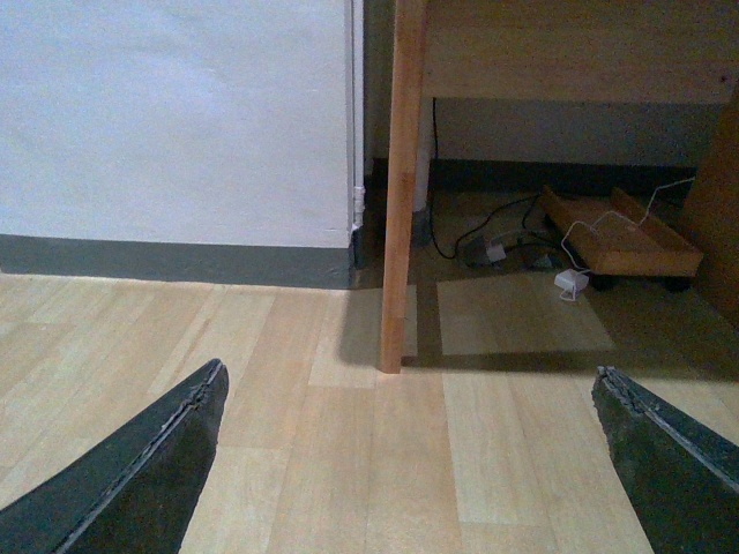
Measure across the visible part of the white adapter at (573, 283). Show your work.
Physical size ≈ 6.6 cm
Opposite edges: (558, 275), (583, 289)
Apparent size = √((583 - 558)² + (289 - 275)²) = 29 px
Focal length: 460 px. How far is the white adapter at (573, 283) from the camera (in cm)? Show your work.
Depth = focal length × physical size / apparent size = 460 × 6.6 / 29 = 104.7 cm
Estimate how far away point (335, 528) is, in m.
0.603
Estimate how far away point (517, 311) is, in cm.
103.8
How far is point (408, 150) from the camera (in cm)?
64.8
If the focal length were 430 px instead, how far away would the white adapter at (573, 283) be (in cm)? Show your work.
Depth = focal length × physical size / apparent size = 430 × 6.6 / 29 = 97.9 cm
